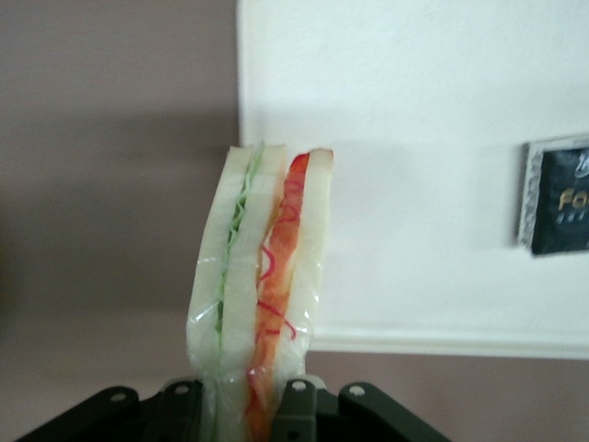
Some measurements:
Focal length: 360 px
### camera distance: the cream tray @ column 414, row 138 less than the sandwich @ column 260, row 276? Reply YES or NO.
NO

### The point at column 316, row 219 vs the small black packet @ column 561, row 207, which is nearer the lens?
point at column 316, row 219

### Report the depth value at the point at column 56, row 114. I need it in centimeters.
23.6

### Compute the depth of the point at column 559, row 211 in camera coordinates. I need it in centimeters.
22.4

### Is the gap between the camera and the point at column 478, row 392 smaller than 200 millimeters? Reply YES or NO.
NO

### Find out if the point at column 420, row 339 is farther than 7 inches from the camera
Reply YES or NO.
YES

